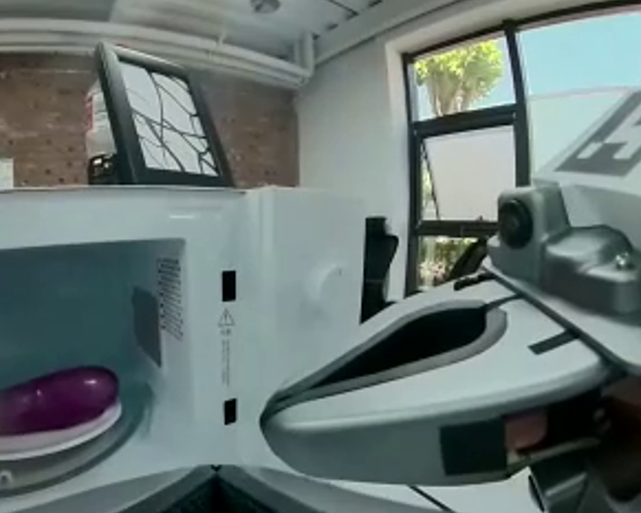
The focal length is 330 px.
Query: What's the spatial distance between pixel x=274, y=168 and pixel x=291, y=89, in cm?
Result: 90.3 centimeters
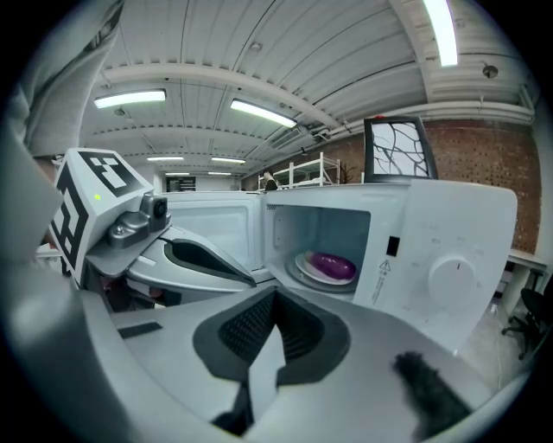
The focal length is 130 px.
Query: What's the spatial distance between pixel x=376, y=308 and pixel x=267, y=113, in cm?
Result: 237.6 centimeters
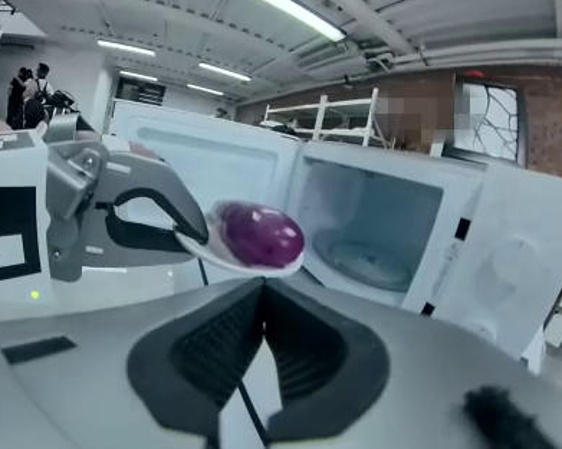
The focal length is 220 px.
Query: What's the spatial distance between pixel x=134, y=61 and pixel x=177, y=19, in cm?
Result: 218.1 centimeters
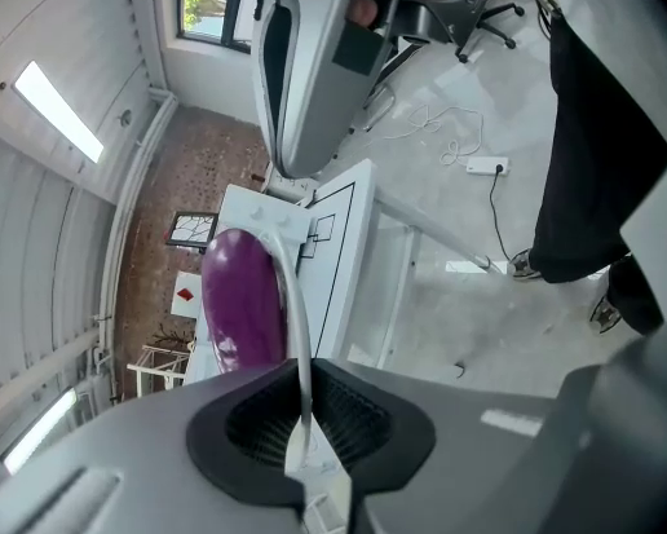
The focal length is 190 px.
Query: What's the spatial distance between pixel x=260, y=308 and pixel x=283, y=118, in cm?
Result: 10.7 centimeters
